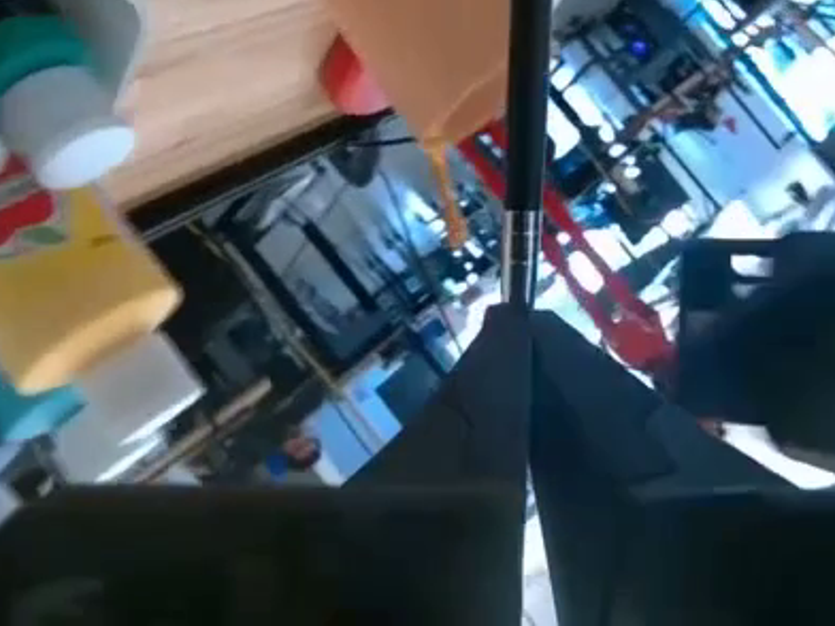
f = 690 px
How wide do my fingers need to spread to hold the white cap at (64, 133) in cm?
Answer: Around 2.7 cm across.
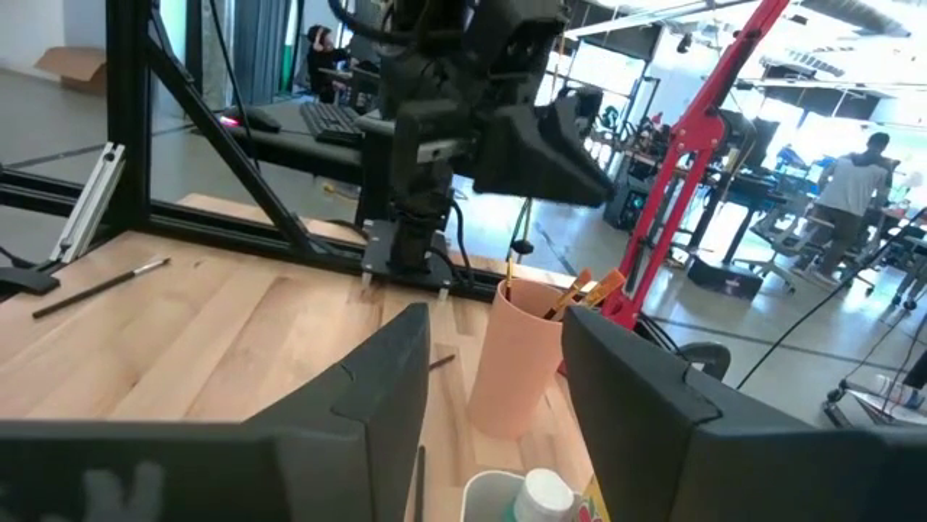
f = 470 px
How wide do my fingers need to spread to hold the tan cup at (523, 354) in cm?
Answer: Around 6.5 cm across.
